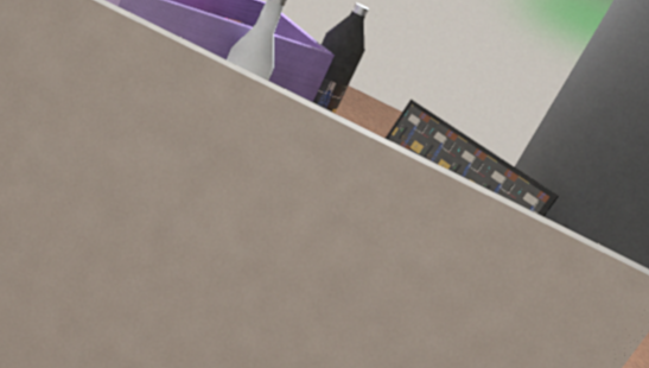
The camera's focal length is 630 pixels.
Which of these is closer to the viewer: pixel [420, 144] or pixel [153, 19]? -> That's pixel [153, 19].
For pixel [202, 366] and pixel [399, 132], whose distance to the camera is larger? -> pixel [399, 132]
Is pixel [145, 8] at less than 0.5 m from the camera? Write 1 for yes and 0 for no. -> 0
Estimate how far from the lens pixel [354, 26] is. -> Somewhere near 1.24 m.
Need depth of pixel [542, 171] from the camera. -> The depth is 1.20 m.
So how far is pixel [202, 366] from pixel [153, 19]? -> Around 0.53 m.
